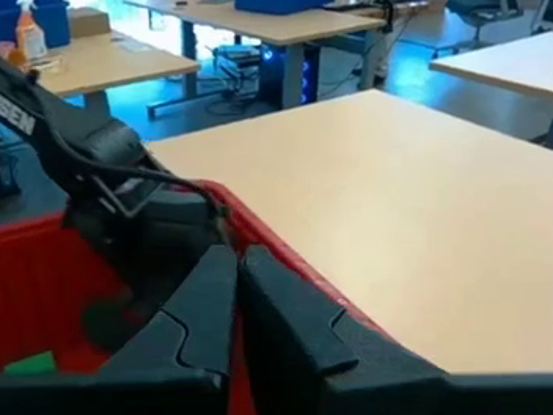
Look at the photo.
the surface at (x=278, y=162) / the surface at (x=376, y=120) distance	35.4 cm
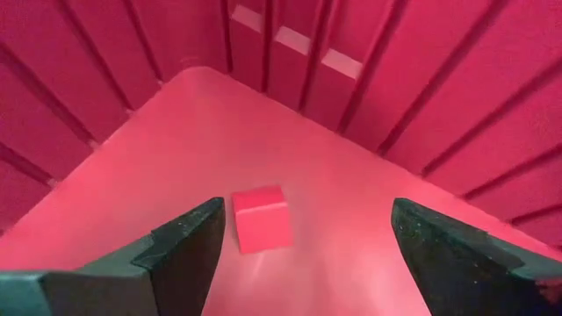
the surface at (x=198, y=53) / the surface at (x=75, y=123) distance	9.8 cm
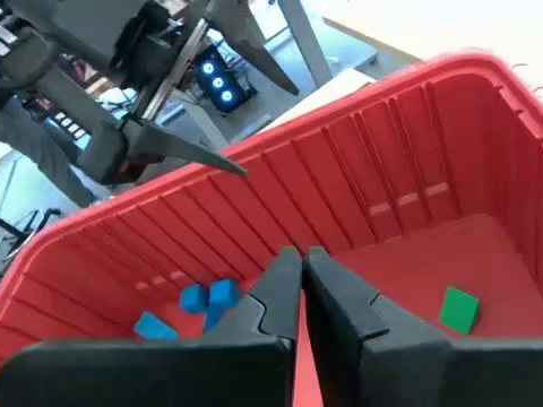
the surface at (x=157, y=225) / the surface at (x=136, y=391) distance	37.1 cm
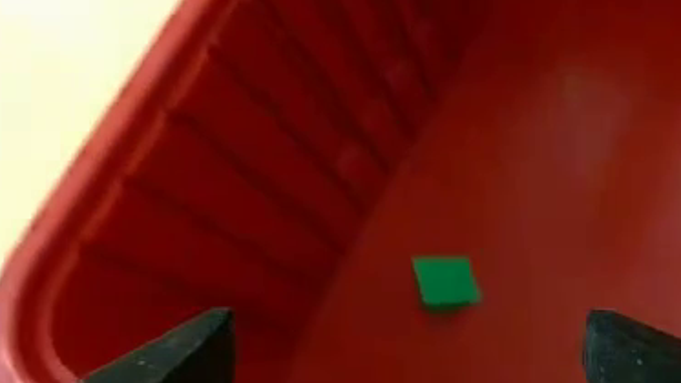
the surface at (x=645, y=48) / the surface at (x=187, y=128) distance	29.1 cm
